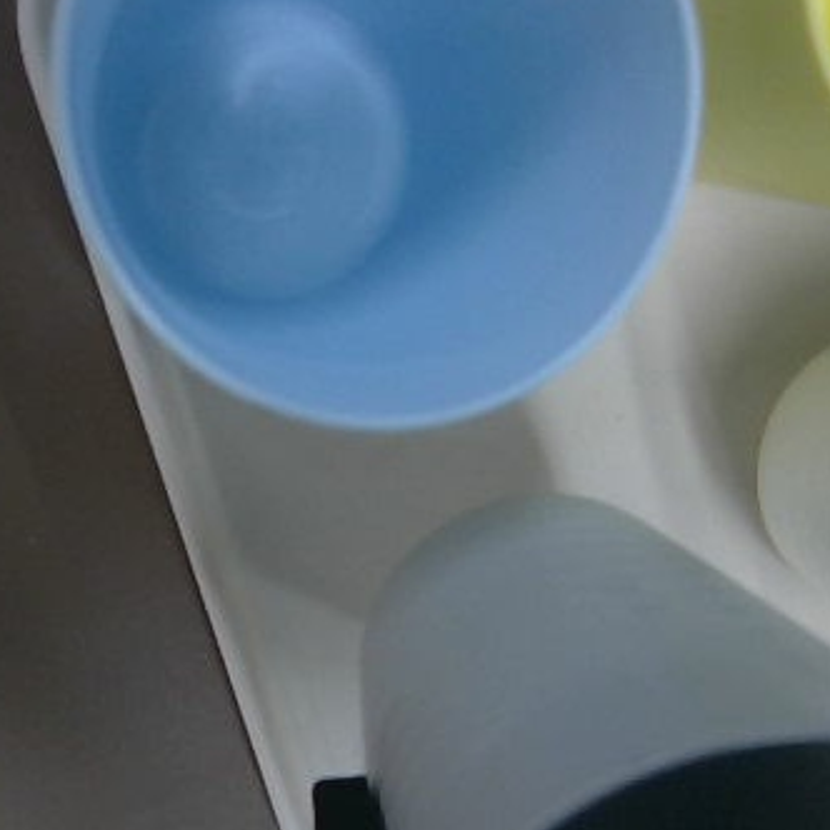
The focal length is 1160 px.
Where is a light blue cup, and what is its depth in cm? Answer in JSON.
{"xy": [376, 81], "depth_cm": 20.6}
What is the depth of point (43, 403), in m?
0.210
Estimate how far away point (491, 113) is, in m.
0.173
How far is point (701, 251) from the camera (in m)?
0.232
